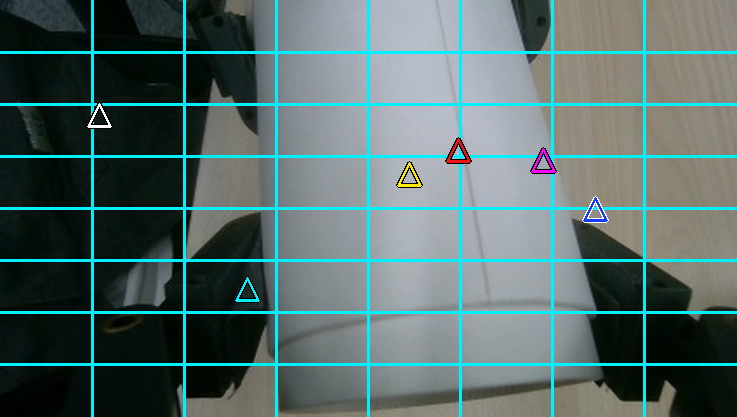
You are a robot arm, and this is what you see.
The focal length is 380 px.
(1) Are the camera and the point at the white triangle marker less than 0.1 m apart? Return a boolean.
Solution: False
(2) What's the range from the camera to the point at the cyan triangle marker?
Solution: Roughly 0.073 m from the viewpoint.
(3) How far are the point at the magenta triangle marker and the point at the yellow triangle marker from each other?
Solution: It comes to 0.029 m.
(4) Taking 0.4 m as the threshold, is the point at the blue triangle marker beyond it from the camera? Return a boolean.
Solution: False
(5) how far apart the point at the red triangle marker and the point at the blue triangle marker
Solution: I'd say 0.180 m.
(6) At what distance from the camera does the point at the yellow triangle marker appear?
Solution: I'd say 0.063 m.
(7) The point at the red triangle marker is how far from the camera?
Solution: The camera is 0.065 m from the point at the red triangle marker.
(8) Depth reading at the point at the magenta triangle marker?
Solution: The depth is 0.073 m.
